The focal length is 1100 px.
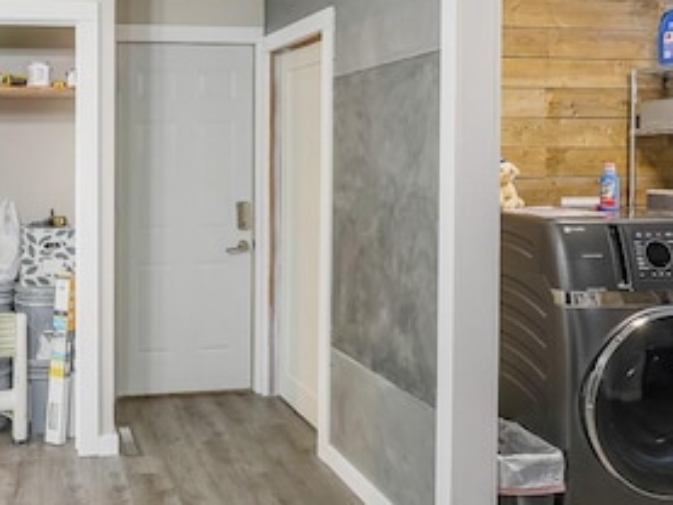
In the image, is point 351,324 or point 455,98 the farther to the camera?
point 351,324

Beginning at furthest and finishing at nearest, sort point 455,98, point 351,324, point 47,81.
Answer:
point 47,81 → point 351,324 → point 455,98

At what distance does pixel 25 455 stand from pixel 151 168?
1883 millimetres

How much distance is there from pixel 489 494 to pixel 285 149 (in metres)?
3.11

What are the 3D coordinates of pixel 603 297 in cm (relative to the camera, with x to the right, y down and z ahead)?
(86, 15, 360)

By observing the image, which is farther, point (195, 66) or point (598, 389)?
point (195, 66)

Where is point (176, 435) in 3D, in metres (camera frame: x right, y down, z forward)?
(-0.80, 0.92, 5.40)

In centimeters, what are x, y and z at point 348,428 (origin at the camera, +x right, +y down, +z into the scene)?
(5, 75, 461)

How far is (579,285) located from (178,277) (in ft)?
10.3

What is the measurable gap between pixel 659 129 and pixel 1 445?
3.33 metres

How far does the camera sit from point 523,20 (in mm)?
4734

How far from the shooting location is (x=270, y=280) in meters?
6.30

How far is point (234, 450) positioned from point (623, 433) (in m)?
2.10

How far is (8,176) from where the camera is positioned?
5888 mm

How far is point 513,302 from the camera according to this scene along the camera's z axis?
3.93 metres

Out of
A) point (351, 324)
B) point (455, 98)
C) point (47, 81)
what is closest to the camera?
point (455, 98)

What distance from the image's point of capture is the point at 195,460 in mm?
4967

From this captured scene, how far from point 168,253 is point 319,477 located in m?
1.99

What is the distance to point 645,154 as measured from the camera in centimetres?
496

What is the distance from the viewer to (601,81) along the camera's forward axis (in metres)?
4.85

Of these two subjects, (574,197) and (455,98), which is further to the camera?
(574,197)

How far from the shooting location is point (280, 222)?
6.23 m

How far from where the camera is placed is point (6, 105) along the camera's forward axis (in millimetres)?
5881
